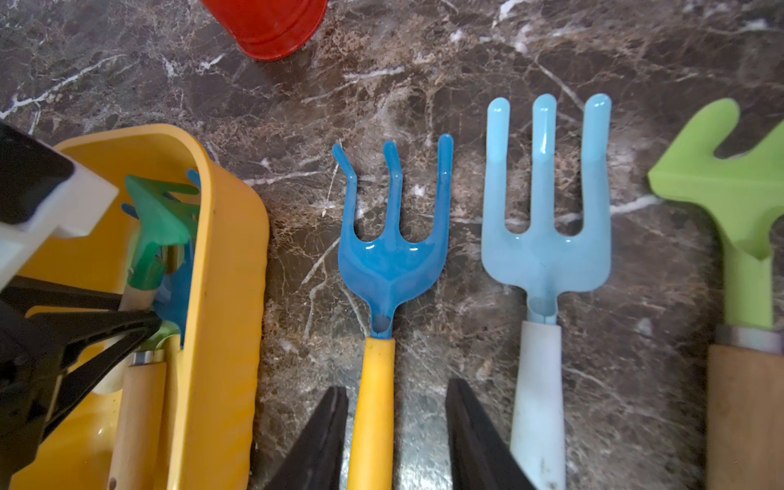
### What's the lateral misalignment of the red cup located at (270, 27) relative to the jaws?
Left by 9.6 cm.

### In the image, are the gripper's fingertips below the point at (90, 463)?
No.

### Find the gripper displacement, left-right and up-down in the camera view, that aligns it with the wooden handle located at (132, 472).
Left by 16.5 cm, then down by 10.5 cm.

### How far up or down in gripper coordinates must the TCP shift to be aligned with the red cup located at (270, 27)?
Up by 13.3 cm.

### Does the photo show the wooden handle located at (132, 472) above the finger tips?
No.

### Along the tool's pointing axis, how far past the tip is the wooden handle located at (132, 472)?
Roughly 3.1 cm.

